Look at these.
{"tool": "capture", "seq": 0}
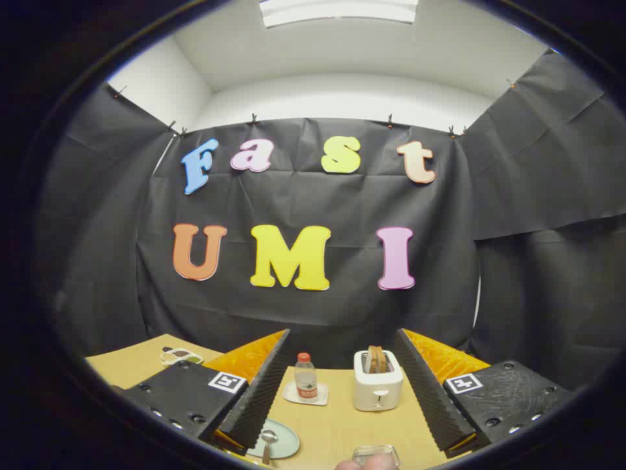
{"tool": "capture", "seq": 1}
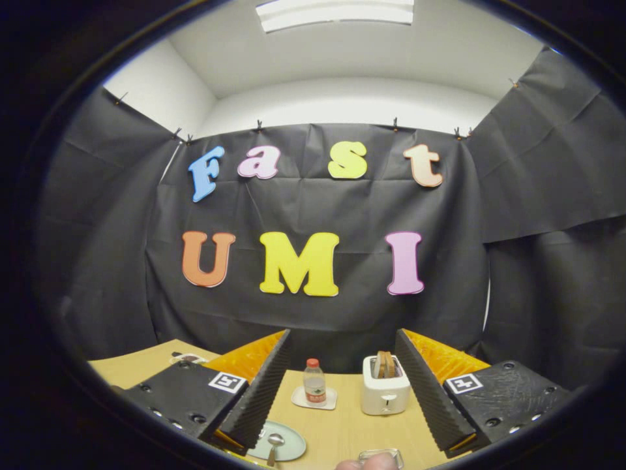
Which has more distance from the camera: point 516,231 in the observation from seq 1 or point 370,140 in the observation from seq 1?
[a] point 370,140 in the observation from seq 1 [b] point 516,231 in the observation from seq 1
[a] point 370,140 in the observation from seq 1
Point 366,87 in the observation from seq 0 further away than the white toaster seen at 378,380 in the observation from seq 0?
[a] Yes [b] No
[a] Yes
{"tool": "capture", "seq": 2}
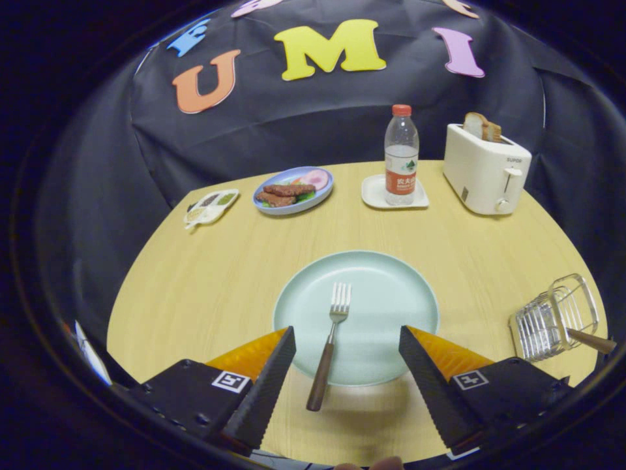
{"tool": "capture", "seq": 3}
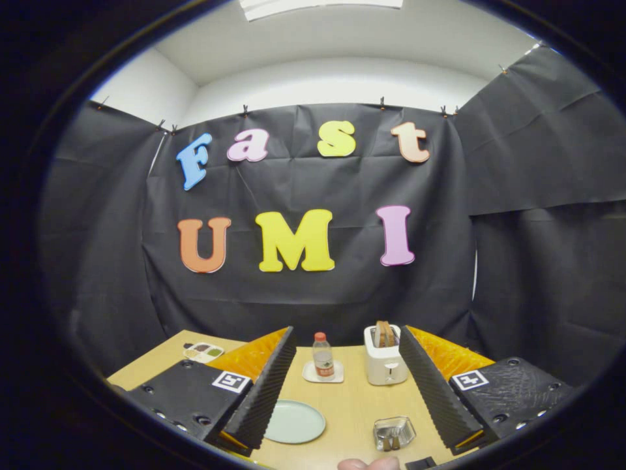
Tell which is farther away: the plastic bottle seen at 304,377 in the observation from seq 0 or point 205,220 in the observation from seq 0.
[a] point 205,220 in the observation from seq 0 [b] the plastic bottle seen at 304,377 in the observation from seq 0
[a] point 205,220 in the observation from seq 0
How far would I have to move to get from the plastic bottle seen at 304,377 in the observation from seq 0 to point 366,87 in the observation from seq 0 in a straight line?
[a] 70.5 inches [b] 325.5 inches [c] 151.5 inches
[a] 70.5 inches
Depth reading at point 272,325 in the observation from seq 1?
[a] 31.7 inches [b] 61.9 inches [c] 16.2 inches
[a] 31.7 inches
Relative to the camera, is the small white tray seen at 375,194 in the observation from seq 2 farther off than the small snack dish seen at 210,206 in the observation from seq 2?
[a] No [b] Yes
[a] No
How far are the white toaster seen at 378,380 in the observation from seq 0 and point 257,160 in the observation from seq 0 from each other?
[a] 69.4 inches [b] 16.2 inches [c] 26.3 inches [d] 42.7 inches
[d] 42.7 inches
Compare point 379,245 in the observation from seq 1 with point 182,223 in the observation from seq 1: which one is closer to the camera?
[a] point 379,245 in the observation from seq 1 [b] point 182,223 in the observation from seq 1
[a] point 379,245 in the observation from seq 1
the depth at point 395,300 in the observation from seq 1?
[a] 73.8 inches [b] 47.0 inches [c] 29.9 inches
[c] 29.9 inches
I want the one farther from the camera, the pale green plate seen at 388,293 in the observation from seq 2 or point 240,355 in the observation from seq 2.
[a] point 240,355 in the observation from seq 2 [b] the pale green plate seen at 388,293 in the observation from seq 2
[b] the pale green plate seen at 388,293 in the observation from seq 2
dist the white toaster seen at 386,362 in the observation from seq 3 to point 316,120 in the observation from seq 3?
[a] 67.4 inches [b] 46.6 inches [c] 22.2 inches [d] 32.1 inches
[b] 46.6 inches
